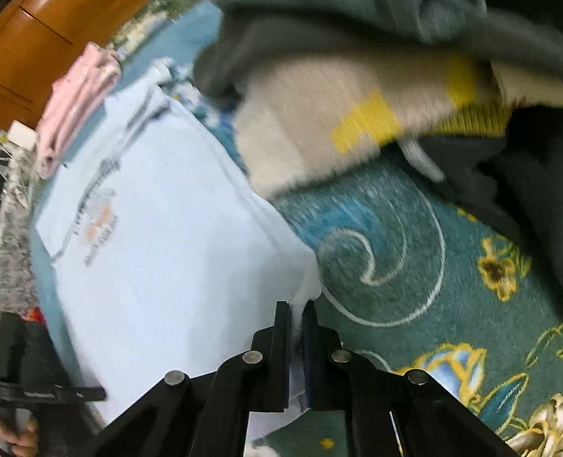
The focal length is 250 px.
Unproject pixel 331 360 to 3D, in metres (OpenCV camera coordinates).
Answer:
(0.016, 0.042, 0.071)

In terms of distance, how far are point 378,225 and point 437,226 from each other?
0.040 meters

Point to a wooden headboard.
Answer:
[48,26]

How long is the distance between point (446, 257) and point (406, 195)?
0.156 ft

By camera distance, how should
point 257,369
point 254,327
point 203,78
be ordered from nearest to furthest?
point 257,369
point 254,327
point 203,78

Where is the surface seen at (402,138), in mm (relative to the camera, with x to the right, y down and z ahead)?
(61, -47, 112)

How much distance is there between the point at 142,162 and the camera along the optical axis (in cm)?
24.1

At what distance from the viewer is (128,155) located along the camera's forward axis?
25.6cm

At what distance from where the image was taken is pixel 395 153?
15.4 cm

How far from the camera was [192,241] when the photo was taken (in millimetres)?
188

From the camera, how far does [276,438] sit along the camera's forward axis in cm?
13.3

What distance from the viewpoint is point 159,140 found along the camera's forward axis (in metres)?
0.239

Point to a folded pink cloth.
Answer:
[75,104]

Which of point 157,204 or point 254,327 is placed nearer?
point 254,327

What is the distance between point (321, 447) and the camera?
122 millimetres

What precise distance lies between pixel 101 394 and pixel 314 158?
1.068ft

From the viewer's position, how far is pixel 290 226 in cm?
16.8

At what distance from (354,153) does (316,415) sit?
0.163m

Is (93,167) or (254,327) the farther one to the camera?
(93,167)
